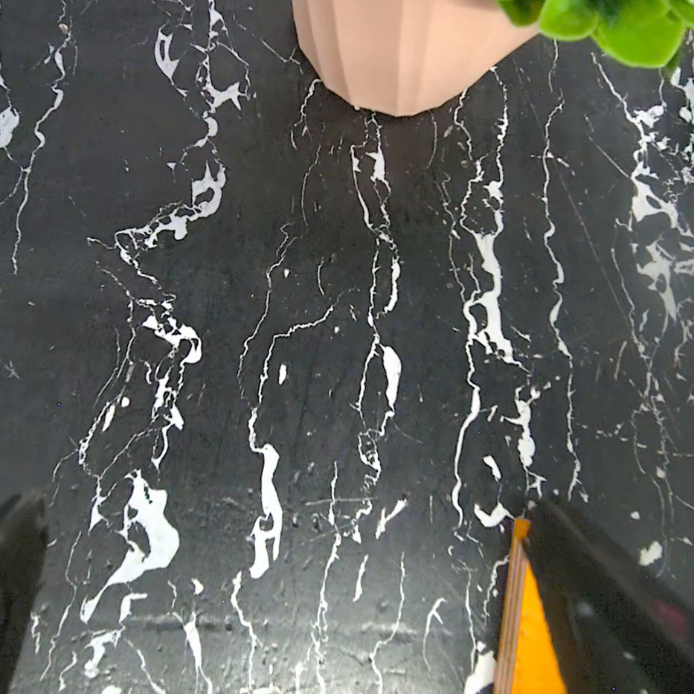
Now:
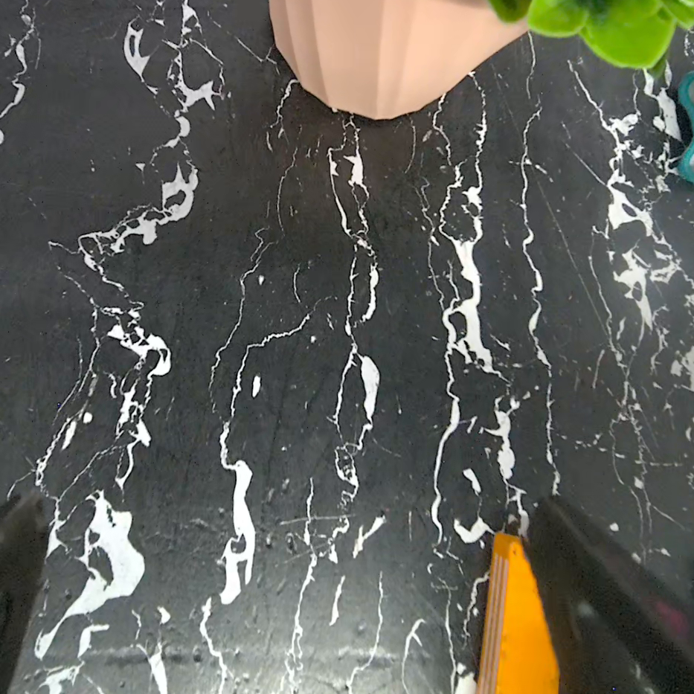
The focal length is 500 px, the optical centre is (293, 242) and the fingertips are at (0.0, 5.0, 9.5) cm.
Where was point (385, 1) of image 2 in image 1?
[403, 6]
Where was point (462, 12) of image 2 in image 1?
[478, 15]
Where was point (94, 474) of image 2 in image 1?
[131, 455]
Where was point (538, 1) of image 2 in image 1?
[550, 6]
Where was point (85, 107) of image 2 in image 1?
[119, 110]
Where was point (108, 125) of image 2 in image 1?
[141, 126]
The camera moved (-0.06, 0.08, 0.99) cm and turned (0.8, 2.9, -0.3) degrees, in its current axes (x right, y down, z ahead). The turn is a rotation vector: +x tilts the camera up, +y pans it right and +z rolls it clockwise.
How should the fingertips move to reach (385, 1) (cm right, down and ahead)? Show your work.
Same point in image 1: (403, 6)
Lens distortion: small
With the camera's turn undone = (403, 6) rotated by (-0.8, -2.9, 0.3) degrees = (377, 17)
Shift in y = 17 − 1 = 16 px
Pixels from centre = 17 − 242 = -225 px
Depth = (focal length × move down − pixels from centre × move ahead) / shift = (500 × 0.08 − (-225) × 0.99) / 16 = (40 − (-222.75)) / 16 = 262.75 / 16 = 16.4 cm
Right of the camera ≈ 3.0 cm
Down from the camera ≈ -7.4 cm
Offset = (right, down, depth) − fingertips = (3.0, -7.4, 16.4) − (0.0, 5.0, 9.5) = (3.0, -12.4, 6.9) cm
Would the fingertips close on that exact spot? no
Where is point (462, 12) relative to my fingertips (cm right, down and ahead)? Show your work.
Same point in image 1: (478, 15)
Lens distortion: small
With the camera's turn undone = (478, 15) rotated by (-0.8, -2.9, 0.3) degrees = (450, 28)
Shift in y = 28 − 12 = 16 px
Pixels from centre = 28 − 242 = -214 px
Depth = (focal length × move down − pixels from centre × move ahead) / shift = (500 × 0.08 − (-214) × 0.99) / 16 = (40 − (-211.86)) / 16 = 251.86 / 16 = 15.7 cm
Right of the camera ≈ 5.4 cm
Down from the camera ≈ -6.8 cm
Offset = (right, down, depth) − fingertips = (5.4, -6.8, 15.7) − (0.0, 5.0, 9.5) = (5.4, -11.8, 6.2) cm
Would the fingertips close on that exact spot? no
